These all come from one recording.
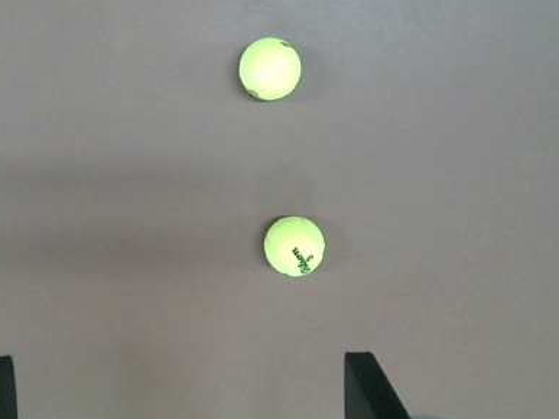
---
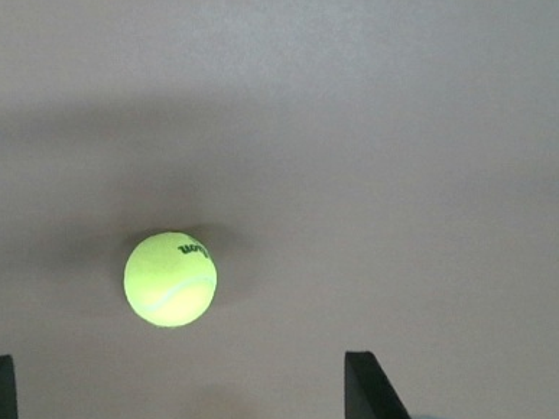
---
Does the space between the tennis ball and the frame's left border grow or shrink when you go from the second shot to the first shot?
grow
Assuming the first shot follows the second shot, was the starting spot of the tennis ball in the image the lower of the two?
yes
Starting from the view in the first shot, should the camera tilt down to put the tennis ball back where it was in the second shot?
no
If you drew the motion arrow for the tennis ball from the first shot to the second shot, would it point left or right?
left
